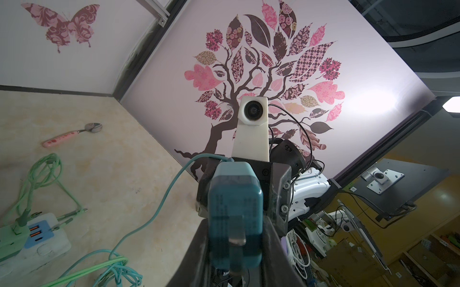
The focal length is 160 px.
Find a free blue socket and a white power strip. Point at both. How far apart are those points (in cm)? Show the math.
Free blue socket: pixel (241, 248), depth ≈ 6.7 cm
White power strip: pixel (47, 244), depth ≈ 26.8 cm
Gap across the image ≈ 33.6 cm
Depth gap = 26.8 - 6.7 = 20.1 cm
Distance = √(gap across the image² + depth gap²) = √(33.6² + 20.1²) = 39.2 cm
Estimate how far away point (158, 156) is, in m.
0.70
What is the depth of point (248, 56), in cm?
73.3
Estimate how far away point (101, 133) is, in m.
0.56
